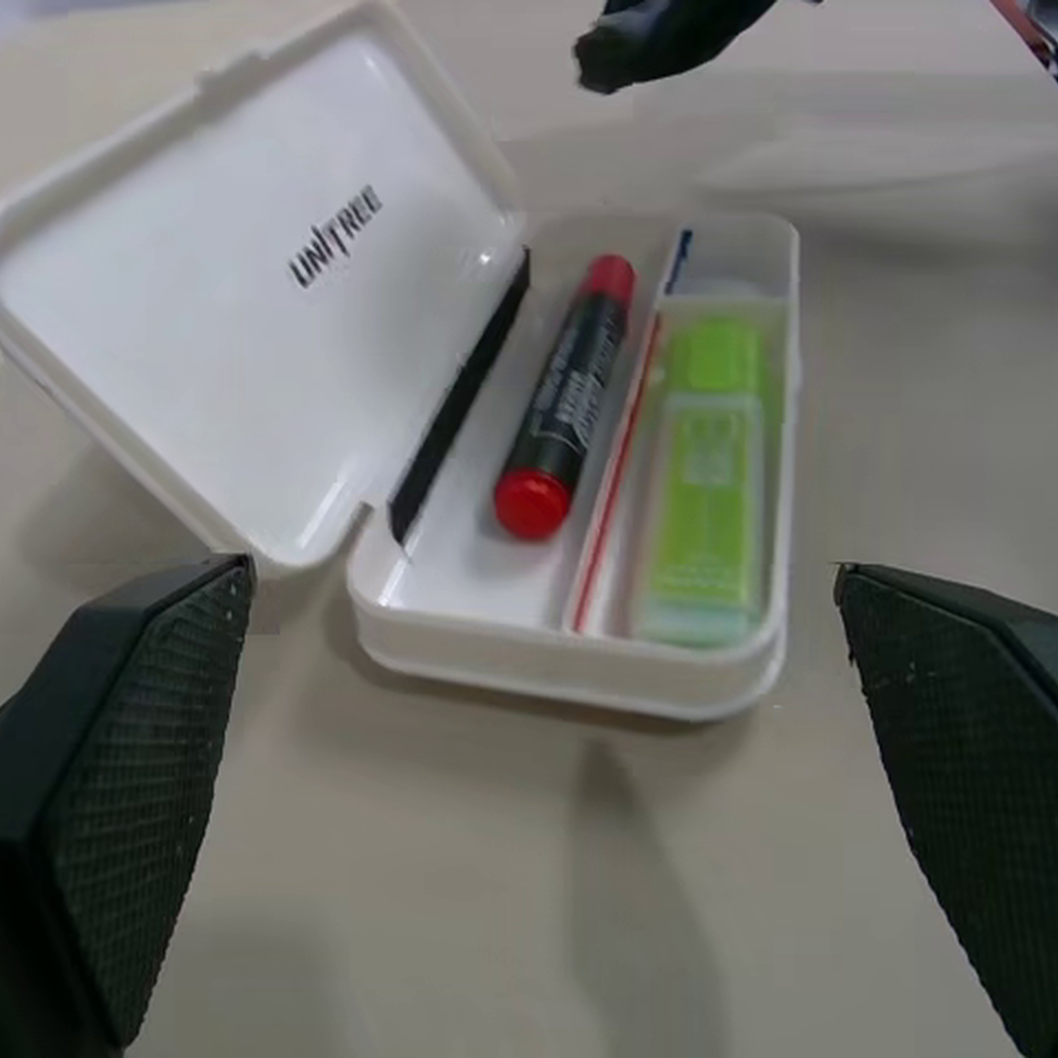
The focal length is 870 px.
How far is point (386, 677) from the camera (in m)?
0.187
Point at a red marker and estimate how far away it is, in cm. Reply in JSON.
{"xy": [538, 483], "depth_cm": 20.0}
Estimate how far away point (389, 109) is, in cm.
26.4
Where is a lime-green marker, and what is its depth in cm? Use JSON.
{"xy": [699, 567], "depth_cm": 17.8}
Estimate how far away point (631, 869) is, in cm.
14.9
